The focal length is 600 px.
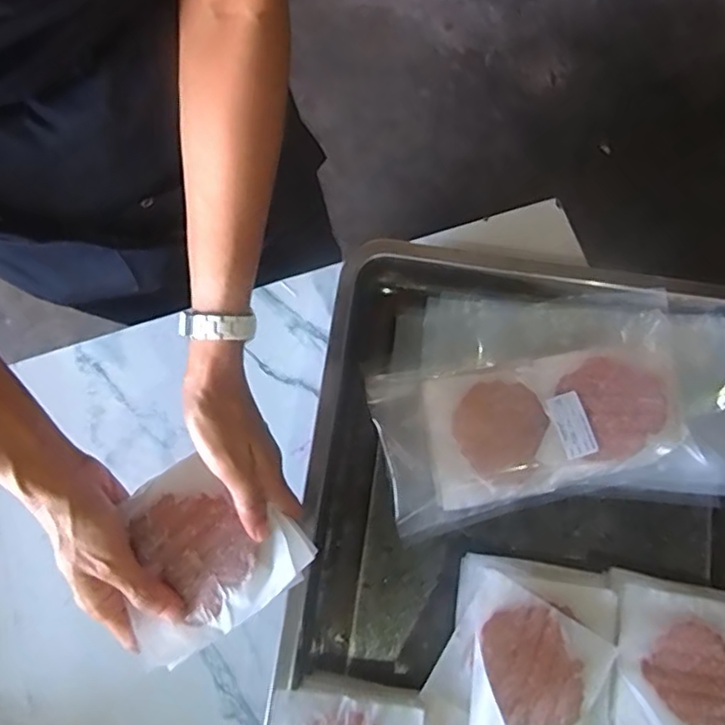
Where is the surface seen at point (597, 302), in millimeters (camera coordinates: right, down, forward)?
(206, -53, 526)

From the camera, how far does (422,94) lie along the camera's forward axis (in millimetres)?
1316

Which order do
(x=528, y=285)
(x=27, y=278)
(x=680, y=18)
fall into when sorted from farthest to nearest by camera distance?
1. (x=680, y=18)
2. (x=528, y=285)
3. (x=27, y=278)

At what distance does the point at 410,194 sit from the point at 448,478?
99.4 cm

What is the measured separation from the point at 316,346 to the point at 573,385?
0.222 m

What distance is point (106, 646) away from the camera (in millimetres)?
498

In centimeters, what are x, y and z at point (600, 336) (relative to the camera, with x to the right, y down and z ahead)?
(21.3, -2.4, 53.8)

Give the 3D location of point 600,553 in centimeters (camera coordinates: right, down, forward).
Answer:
(19.8, 15.9, 50.4)

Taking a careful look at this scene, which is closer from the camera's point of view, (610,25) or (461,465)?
(461,465)

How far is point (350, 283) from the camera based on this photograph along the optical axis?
20.18 inches

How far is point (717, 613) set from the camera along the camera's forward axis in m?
0.460

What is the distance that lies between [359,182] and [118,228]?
991 millimetres

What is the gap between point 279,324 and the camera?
548 millimetres

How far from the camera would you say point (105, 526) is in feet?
1.184

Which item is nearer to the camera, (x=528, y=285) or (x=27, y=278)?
(x=27, y=278)

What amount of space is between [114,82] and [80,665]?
444mm

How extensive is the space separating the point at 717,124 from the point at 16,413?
1506mm

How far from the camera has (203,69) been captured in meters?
0.324

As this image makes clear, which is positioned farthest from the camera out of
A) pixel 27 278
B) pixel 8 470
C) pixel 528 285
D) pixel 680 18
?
pixel 680 18

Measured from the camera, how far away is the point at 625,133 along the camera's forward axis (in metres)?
1.309

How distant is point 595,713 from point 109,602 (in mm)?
353

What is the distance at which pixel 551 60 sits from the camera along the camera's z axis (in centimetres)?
133.9

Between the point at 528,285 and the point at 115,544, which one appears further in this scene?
the point at 528,285
